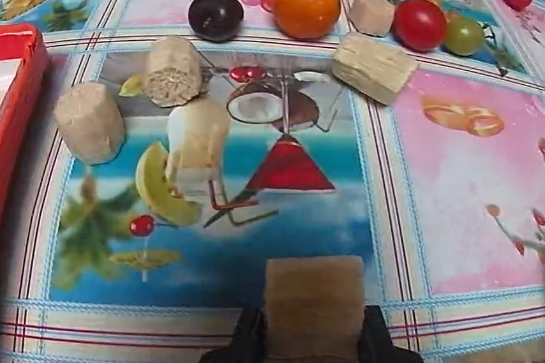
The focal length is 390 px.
Q1. The beige sugarcane chunk is fixed in place. Closer to the camera or farther from it: which way does the green tomato located at (465, 34) have to go to reach it?
A1. closer

Q2. As seen in the frame, should the beige sugarcane chunk be carried up or down to reach the dark plum?
A2. up

Q3. To reach the beige sugarcane chunk, which way would the green tomato located at (465, 34) need to slide across the image, right or left?
A3. left

